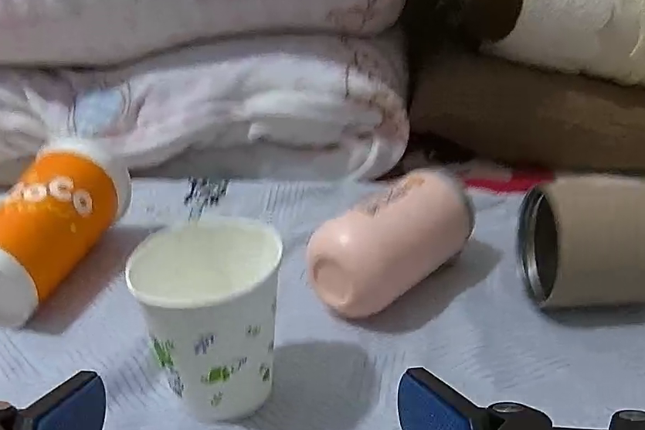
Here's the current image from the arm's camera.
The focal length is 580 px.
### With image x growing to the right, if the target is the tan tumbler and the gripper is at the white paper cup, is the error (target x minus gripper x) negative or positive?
positive

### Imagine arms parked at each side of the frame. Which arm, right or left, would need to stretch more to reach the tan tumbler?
left

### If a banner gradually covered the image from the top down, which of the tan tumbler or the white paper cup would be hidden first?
the tan tumbler

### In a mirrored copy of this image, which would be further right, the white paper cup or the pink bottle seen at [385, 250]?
the white paper cup

